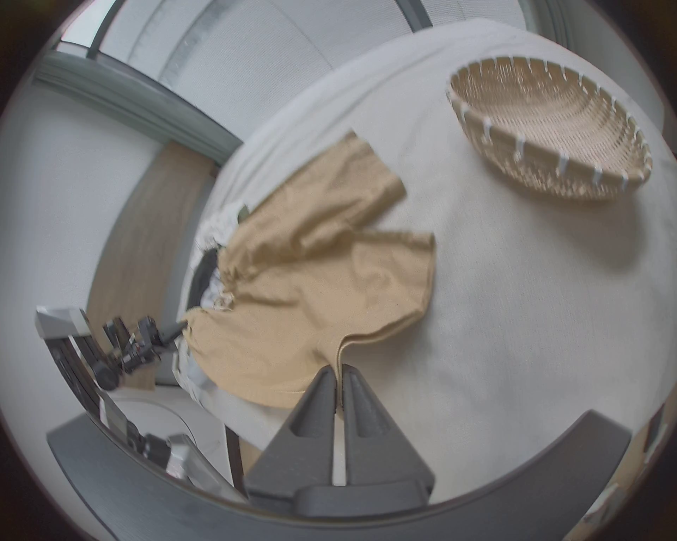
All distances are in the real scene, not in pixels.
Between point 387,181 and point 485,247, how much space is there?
5.81 inches

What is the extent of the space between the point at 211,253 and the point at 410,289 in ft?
1.986

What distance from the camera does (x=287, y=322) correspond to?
25.0cm

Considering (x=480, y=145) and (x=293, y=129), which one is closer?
(x=480, y=145)

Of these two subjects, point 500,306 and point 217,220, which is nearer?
point 500,306

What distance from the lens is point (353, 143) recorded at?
302mm

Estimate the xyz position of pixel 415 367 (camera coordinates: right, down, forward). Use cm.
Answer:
(7.9, 9.7, 16.3)

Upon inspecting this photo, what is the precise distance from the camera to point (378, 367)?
18.4 cm

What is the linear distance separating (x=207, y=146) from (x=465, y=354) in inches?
64.57

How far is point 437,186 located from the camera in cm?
19.6

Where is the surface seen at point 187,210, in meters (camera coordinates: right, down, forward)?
(-0.930, -0.378, 0.900)

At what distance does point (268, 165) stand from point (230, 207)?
193 millimetres

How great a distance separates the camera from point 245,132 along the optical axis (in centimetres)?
102.9

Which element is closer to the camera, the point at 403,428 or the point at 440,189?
the point at 403,428

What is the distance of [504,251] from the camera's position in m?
0.137

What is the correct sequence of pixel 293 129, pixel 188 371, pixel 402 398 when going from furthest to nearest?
pixel 293 129 > pixel 188 371 > pixel 402 398

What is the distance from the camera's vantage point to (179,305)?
758 millimetres

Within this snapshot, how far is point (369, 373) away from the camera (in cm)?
18.8

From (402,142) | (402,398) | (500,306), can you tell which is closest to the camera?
(500,306)

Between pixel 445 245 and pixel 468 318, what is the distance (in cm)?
7.7

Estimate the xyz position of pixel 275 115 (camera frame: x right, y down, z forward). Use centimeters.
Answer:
(-36.0, -90.1, 82.5)

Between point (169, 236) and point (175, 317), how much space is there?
45.0cm

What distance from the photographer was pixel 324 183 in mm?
284
